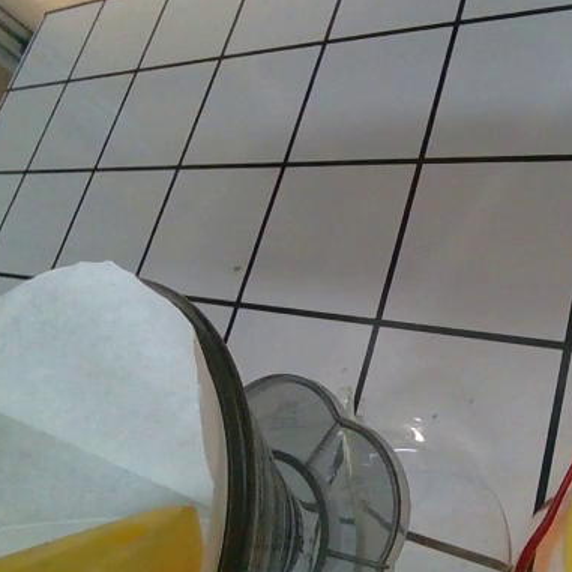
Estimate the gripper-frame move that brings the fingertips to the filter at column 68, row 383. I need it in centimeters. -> 6.6 centimetres left, 0.3 centimetres up and 3.8 centimetres forward.
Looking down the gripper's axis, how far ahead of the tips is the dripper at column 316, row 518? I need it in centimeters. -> 5.7 centimetres.
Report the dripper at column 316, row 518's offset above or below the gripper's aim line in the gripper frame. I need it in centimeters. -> 5.5 centimetres down.
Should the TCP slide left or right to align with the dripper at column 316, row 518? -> Left.
